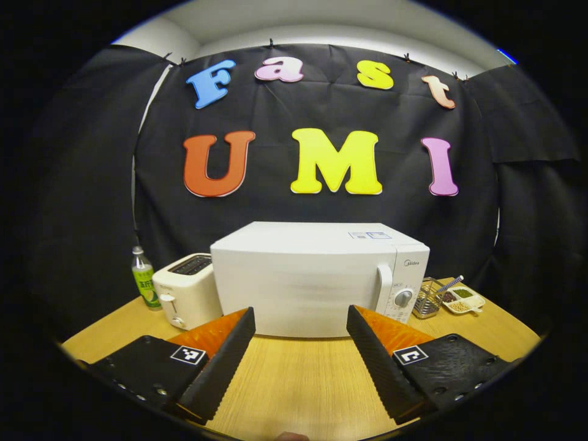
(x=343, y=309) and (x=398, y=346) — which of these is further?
(x=343, y=309)

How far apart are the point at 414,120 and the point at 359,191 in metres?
0.465

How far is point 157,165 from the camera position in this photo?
659 millimetres

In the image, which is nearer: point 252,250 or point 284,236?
point 252,250

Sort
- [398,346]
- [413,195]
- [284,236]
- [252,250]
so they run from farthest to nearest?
[413,195] > [284,236] > [252,250] > [398,346]

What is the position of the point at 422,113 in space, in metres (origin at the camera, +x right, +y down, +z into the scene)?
(0.555, -0.545, 0.601)

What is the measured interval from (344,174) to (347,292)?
49.0cm

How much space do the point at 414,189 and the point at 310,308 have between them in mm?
610

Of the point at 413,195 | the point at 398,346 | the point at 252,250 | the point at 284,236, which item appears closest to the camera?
the point at 398,346

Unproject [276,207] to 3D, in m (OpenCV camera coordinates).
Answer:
(-0.061, -0.049, 0.673)

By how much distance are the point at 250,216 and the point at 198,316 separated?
431mm

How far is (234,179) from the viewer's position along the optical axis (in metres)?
0.668

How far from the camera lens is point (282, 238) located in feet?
1.220

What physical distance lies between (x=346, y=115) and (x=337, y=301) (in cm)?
72.6

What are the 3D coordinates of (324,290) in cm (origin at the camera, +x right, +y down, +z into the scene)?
(5.0, 13.1, 29.9)

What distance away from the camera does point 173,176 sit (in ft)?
2.185

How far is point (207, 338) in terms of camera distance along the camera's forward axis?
88 mm

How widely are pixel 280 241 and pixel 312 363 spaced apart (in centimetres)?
26.0

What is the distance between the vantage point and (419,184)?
0.621 m

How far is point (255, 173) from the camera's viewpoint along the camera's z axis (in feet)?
2.186

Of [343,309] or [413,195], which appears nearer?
[343,309]

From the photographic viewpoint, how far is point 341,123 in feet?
2.131

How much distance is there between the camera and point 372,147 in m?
0.642
